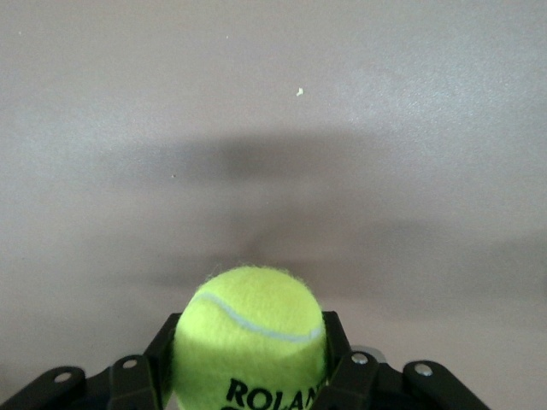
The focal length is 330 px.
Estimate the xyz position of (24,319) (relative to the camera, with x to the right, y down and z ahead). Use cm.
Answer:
(-23.0, 10.3, 30.0)

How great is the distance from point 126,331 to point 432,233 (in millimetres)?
254

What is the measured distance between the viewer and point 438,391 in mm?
94

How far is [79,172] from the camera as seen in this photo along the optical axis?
10.04 inches

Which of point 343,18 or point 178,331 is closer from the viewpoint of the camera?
point 178,331

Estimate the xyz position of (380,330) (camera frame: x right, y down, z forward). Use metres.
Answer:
(0.074, 0.088, 0.232)

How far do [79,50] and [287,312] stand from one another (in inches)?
9.31

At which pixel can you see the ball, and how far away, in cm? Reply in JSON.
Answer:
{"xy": [250, 337], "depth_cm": 11.3}

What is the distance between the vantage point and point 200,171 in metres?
0.234

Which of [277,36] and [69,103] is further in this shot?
[69,103]

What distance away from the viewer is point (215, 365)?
11.2 cm

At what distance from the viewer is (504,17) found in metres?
0.179

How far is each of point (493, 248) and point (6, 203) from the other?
0.372m

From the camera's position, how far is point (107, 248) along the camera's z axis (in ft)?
0.869

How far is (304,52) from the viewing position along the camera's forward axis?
203 millimetres

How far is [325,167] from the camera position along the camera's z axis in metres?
0.216

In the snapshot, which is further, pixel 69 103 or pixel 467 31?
pixel 69 103

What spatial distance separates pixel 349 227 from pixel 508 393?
0.513 feet
